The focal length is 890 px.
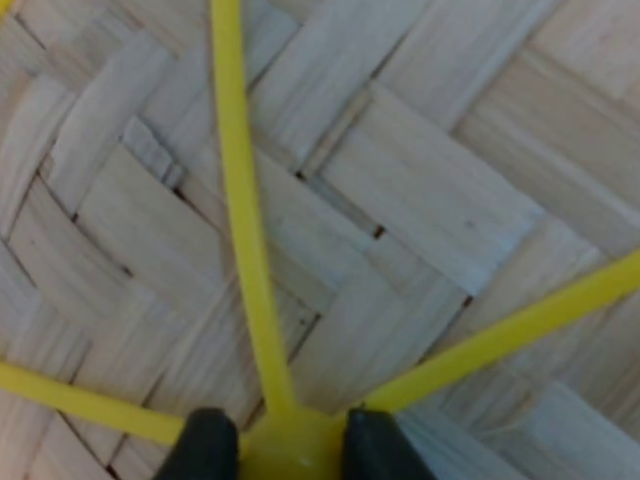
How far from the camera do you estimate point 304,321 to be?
11.6 cm

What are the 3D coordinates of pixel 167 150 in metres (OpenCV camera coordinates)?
(-0.022, -0.013, 0.128)

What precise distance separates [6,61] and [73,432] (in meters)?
0.061

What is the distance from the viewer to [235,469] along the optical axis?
0.103m

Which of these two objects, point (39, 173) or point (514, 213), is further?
point (39, 173)

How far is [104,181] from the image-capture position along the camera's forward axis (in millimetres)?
131

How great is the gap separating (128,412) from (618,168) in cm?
7.2

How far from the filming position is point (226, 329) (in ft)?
0.394

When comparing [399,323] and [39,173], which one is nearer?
[399,323]

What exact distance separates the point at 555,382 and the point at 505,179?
25 mm

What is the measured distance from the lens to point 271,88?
12.3cm

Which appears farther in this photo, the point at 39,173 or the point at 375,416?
the point at 39,173

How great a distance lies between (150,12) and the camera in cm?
13.3

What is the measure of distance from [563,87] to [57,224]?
75mm

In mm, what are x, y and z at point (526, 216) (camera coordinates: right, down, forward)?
(25, -3, 110)

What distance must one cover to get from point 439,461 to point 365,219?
0.032m

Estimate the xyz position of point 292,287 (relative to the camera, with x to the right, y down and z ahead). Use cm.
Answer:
(-0.4, 0.6, 11.7)

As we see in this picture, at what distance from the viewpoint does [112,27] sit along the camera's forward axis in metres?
0.135

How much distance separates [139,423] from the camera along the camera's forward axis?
0.124 metres

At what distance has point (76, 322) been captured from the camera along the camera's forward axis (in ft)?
0.426
